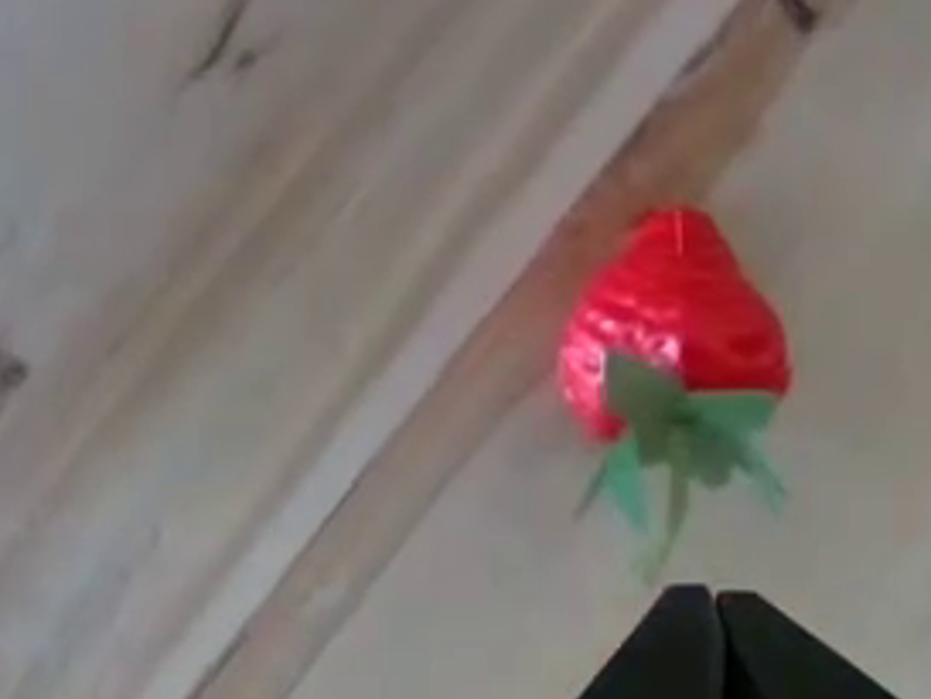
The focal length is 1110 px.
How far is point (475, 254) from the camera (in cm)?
15.8
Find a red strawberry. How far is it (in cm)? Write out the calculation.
Location: (673, 363)
Edges: (585, 428), (779, 320)
Span in pixels = sqrt((779 - 585)**2 + (428 - 320)**2) = 222 px
Real span ~ 3.0 cm
Depth = focal length * real span / span in pixels = 1110 * 3.0 / 222 = 15.0 cm
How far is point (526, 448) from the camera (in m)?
0.168
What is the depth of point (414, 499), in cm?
16.4
